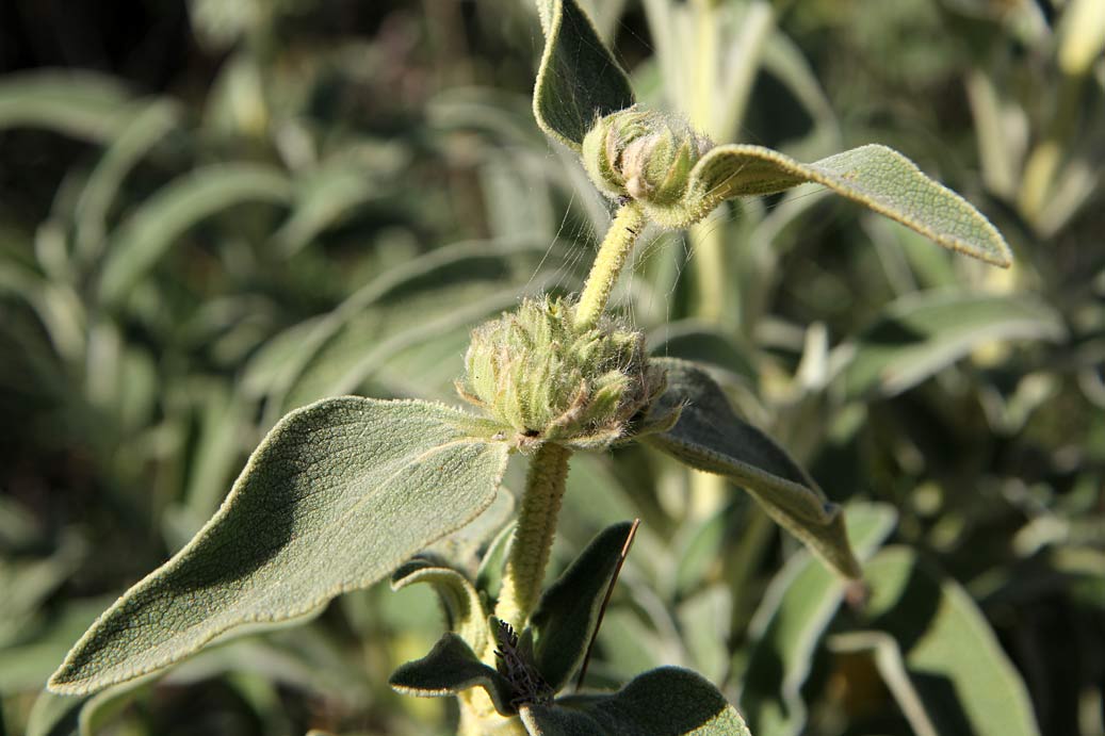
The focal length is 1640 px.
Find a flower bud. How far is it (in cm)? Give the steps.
Pixel: (558, 375)
Edge pixels: (466, 359), (660, 390)
Apparent size = √((660 − 466)² + (390 − 359)²) = 196 px
Actual size ≈ 2.6 cm
Depth = focal length × actual size ÷ apparent size = 1640 × 2.6 ÷ 196 = 21.8 cm
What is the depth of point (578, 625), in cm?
24.1
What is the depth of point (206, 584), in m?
0.206
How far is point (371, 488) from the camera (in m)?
0.213
